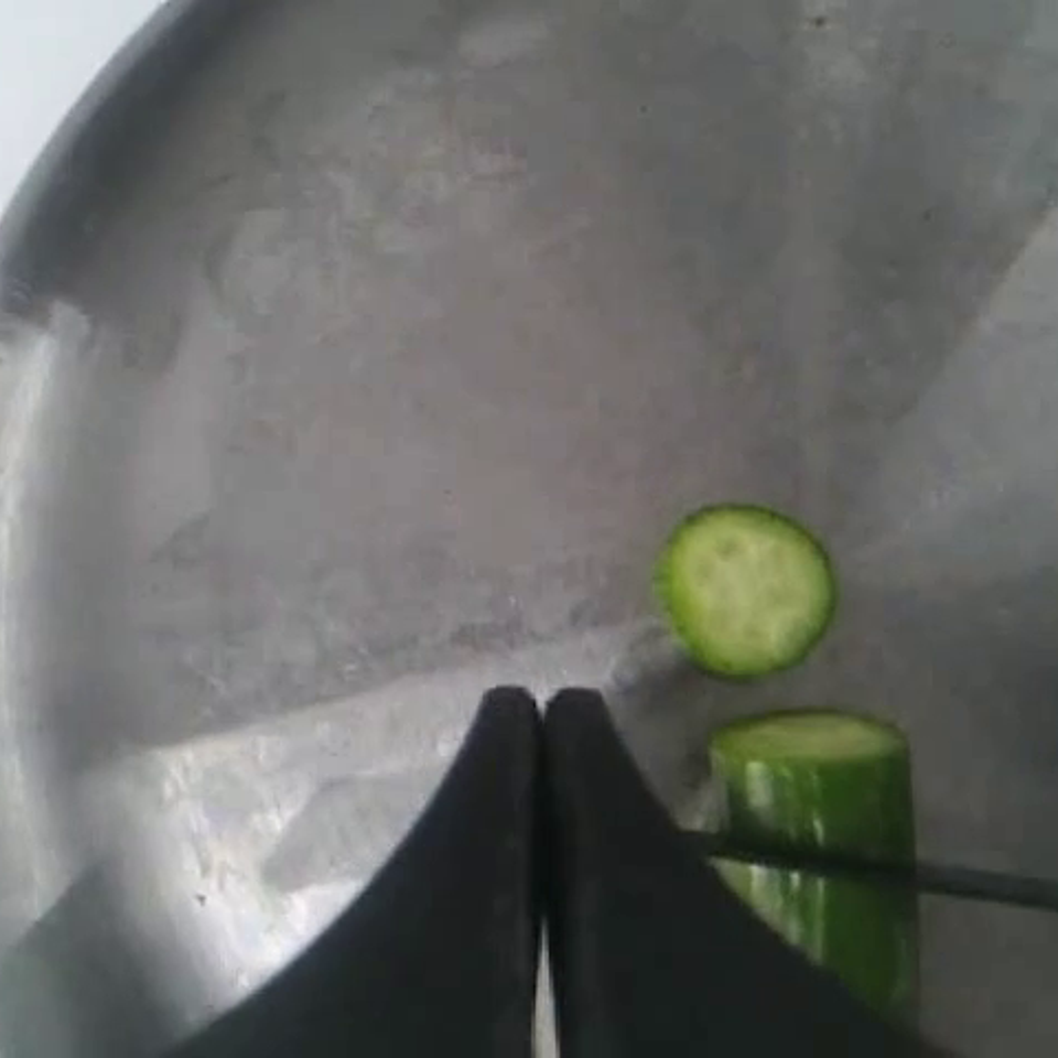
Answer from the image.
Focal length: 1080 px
the vegetable at pixel (743, 583) grip opening - 2.3 centimeters
farther of the steel plate and the vegetable at pixel (743, 583) - the steel plate
